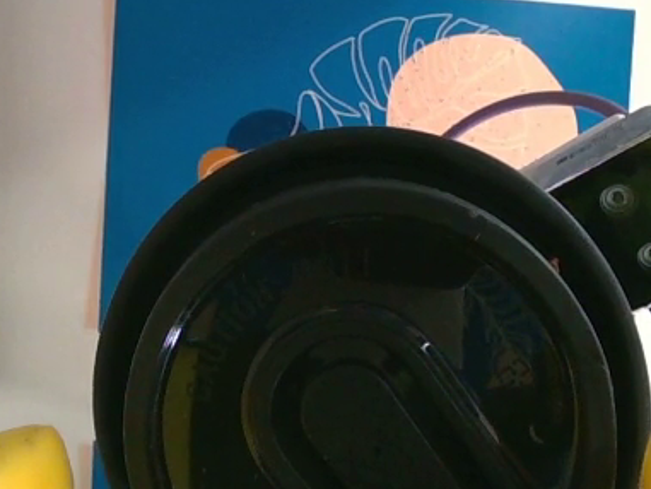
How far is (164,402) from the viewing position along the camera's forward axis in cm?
10.0

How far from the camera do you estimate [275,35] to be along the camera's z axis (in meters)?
0.773

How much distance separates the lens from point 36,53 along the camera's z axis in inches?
29.80

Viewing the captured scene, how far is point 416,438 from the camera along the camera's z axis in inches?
3.69

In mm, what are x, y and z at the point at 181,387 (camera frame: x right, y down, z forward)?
(-21, 21, 99)

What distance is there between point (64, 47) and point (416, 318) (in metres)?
0.768

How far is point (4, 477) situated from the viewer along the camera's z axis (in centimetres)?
8.1

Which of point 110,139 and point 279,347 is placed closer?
point 279,347

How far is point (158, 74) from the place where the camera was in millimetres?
768

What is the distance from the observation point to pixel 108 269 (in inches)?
30.71

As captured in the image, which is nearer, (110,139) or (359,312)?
(359,312)

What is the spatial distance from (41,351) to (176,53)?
14.74 inches

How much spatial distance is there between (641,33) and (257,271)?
0.847m

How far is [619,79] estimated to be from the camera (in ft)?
2.626

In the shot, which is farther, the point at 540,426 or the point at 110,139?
the point at 110,139

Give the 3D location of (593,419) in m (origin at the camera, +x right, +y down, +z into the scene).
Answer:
(0.038, 0.025, 0.096)

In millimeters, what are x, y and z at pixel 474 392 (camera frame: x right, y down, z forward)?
(21, 21, 97)

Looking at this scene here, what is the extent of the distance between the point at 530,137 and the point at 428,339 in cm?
75.3

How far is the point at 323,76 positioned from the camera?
30.70 inches

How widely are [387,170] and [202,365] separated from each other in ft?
0.131

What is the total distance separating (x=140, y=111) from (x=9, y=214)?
0.188 metres
